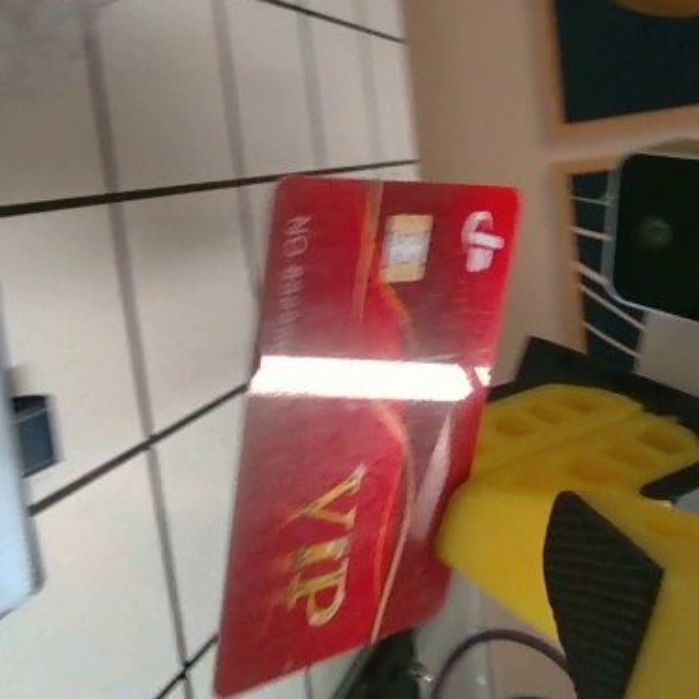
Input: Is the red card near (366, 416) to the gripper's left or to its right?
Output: Right
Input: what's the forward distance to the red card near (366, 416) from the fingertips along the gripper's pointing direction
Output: ~2.8 centimetres
